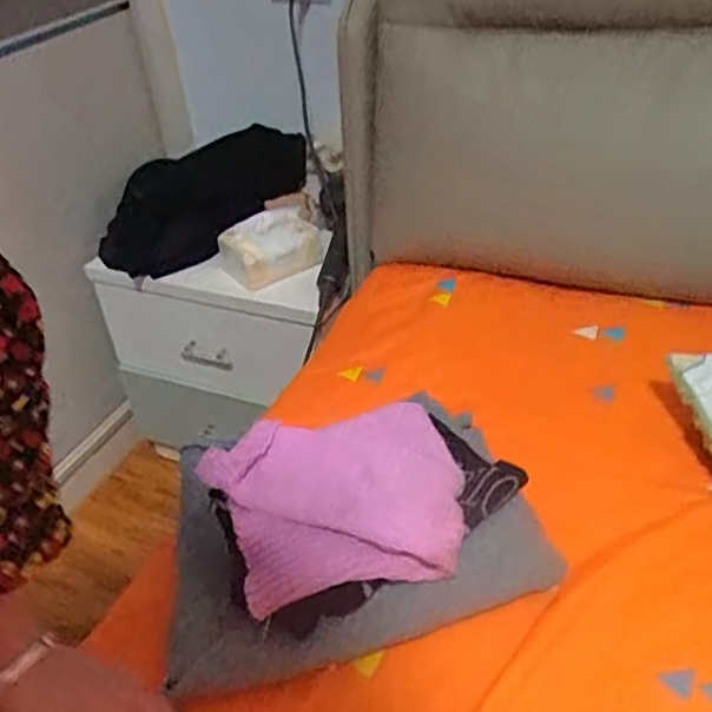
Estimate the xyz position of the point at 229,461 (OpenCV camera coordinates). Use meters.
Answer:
(-0.099, 0.083, 0.590)

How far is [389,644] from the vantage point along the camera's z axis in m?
0.573

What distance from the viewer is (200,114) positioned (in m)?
1.323

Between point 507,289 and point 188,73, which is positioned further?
point 188,73

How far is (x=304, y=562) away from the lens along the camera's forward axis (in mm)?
554

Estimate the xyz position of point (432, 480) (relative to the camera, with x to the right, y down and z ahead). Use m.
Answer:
(0.061, 0.099, 0.603)

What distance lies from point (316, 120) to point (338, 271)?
323 millimetres

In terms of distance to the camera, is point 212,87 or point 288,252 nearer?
point 288,252

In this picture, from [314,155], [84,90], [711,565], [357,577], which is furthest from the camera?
[84,90]

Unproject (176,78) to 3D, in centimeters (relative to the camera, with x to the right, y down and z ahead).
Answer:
(-31.3, -48.3, 131.1)

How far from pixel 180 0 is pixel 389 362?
2.419 feet

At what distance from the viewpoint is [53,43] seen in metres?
1.299

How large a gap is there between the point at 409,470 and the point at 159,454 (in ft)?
3.028

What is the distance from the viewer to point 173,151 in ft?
4.469

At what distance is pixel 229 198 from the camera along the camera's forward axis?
125.5 cm

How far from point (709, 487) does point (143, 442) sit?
1.045 meters

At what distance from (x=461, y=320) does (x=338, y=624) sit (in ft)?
1.570

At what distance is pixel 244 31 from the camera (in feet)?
3.978

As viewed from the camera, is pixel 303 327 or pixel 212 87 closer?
pixel 303 327

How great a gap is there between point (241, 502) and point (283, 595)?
0.267 feet

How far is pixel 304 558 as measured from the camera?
1.826 ft

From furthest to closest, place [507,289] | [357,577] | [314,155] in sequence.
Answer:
1. [314,155]
2. [507,289]
3. [357,577]

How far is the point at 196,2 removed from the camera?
125.9 cm
